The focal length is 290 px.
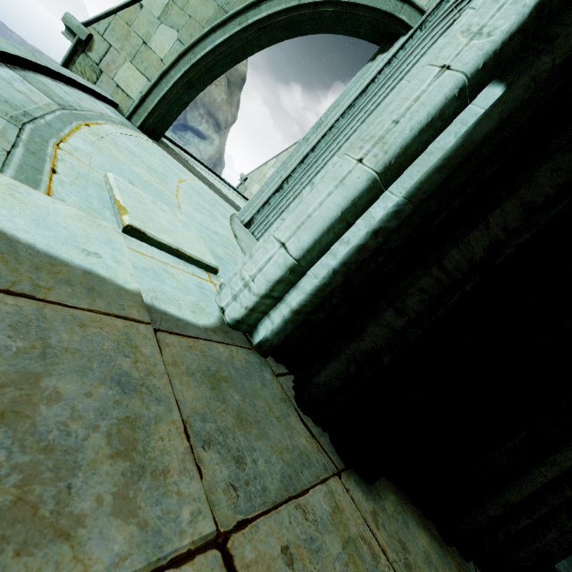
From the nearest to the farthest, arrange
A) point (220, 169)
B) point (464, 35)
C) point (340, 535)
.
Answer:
point (340, 535)
point (464, 35)
point (220, 169)

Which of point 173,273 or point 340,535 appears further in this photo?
point 173,273

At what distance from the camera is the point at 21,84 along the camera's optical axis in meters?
2.46

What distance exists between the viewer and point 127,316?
1166 mm

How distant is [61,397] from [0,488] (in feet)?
0.75

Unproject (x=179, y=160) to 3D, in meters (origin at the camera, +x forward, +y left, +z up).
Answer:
(5.94, 2.22, 2.61)

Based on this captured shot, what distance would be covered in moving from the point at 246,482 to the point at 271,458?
201 millimetres

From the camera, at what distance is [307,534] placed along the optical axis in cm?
99

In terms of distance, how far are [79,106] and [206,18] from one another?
2.97m

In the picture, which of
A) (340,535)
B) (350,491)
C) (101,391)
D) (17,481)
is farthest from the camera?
(350,491)

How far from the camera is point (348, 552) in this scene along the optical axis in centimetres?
106

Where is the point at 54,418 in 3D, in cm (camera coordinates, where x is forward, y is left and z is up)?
(70, 57, -33)

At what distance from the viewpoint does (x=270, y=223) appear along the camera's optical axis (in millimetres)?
5355

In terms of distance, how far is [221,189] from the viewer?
7625mm

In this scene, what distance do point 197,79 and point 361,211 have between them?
5066mm

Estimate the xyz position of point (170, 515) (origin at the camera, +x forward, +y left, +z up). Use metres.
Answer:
(0.73, 0.29, -0.58)

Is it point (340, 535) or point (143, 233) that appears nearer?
point (340, 535)

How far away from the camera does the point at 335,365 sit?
1646 millimetres

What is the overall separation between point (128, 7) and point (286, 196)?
398 centimetres

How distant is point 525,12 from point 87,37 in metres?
6.27

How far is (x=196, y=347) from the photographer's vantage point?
1.39 metres

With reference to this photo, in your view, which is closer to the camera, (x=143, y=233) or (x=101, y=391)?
(x=101, y=391)

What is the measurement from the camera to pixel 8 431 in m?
0.62
